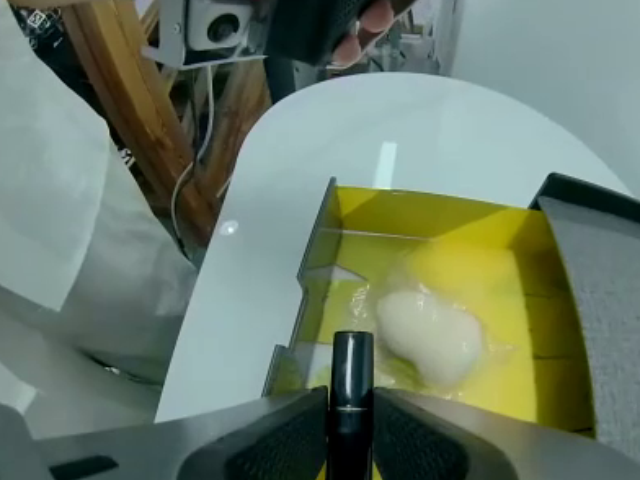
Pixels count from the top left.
The cream sponge at (428, 330) — how wide is it in reality (centimetres)?
=> About 3.7 centimeters
Length of the cream sponge at (428, 330) (longest side) (centimetres)?
=> About 5.7 centimeters
Could you work out the distance between the black lipstick tube at (351, 368) and the cream sponge at (428, 330) (centimetres)?
=> About 4.2 centimeters
